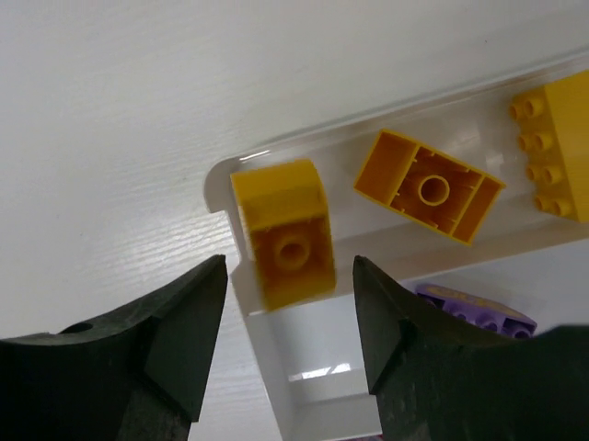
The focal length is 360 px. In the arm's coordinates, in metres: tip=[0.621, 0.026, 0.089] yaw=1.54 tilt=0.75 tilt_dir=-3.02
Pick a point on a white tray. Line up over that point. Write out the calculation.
White tray: pixel (308, 344)
Going straight down, the gripper lands at: (293, 257)
Gap right in the image ≈ -0.001 m
Gap up in the image ≈ -0.067 m
Image right, in the arm's axes = (cos(yaw), sin(yaw)) = (cos(1.54), sin(1.54)) = (0.031, 1.000)
Image up, in the arm's axes = (-sin(yaw), cos(yaw)) = (-1.000, 0.031)
Move = gap right × image right + gap up × image up = -0.001 × (0.031, 1.000) + (-0.067) × (-1.000, 0.031) = (0.067, -0.003) m
Target = tip + move = (0.621, 0.026) + (0.067, -0.003) = (0.688, 0.023) m
Distance to move = √(0.067² + (-0.003)²) = 0.067 m
Lined up to begin with (within 0.02 m)? 0.067 ≥ 0.02, so no
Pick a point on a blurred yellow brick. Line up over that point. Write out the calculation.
Blurred yellow brick: pixel (280, 231)
Going straight down, the gripper lands at: (293, 257)
Gap right in the image ≈ -0.005 m
Gap up in the image ≈ 0.013 m
Image right, in the arm's axes = (cos(yaw), sin(yaw)) = (cos(1.54), sin(1.54)) = (0.031, 1.000)
Image up, in the arm's axes = (-sin(yaw), cos(yaw)) = (-1.000, 0.031)
Move = gap right × image right + gap up × image up = -0.005 × (0.031, 1.000) + 0.013 × (-1.000, 0.031) = (-0.013, -0.005) m
Target = tip + move = (0.621, 0.026) + (-0.013, -0.005) = (0.608, 0.021) m
Distance to move = √((-0.013)² + (-0.005)²) = 0.014 m
Lined up to begin with (within 0.02 m)? 0.014 < 0.02, so yes
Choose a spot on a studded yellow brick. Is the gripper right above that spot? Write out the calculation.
Studded yellow brick: pixel (556, 147)
Going straight down, the gripper lands at: (293, 257)
Gap right in the image ≈ 0.115 m
Gap up in the image ≈ 0.049 m
Image right, in the arm's axes = (cos(yaw), sin(yaw)) = (cos(1.54), sin(1.54)) = (0.031, 1.000)
Image up, in the arm's axes = (-sin(yaw), cos(yaw)) = (-1.000, 0.031)
Move = gap right × image right + gap up × image up = 0.115 × (0.031, 1.000) + 0.049 × (-1.000, 0.031) = (-0.045, 0.117) m
Target = tip + move = (0.621, 0.026) + (-0.045, 0.117) = (0.576, 0.143) m
Distance to move = √((-0.045)² + 0.117²) = 0.125 m
Lined up (within 0.02 m)? 0.125 ≥ 0.02, so no
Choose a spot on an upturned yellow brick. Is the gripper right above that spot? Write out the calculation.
Upturned yellow brick: pixel (428, 186)
Going straight down, the gripper lands at: (293, 257)
Gap right in the image ≈ 0.059 m
Gap up in the image ≈ 0.031 m
Image right, in the arm's axes = (cos(yaw), sin(yaw)) = (cos(1.54), sin(1.54)) = (0.031, 1.000)
Image up, in the arm's axes = (-sin(yaw), cos(yaw)) = (-1.000, 0.031)
Move = gap right × image right + gap up × image up = 0.059 × (0.031, 1.000) + 0.031 × (-1.000, 0.031) = (-0.029, 0.060) m
Target = tip + move = (0.621, 0.026) + (-0.029, 0.060) = (0.592, 0.086) m
Distance to move = √((-0.029)² + 0.060²) = 0.067 m
Lined up (within 0.02 m)? 0.067 ≥ 0.02, so no
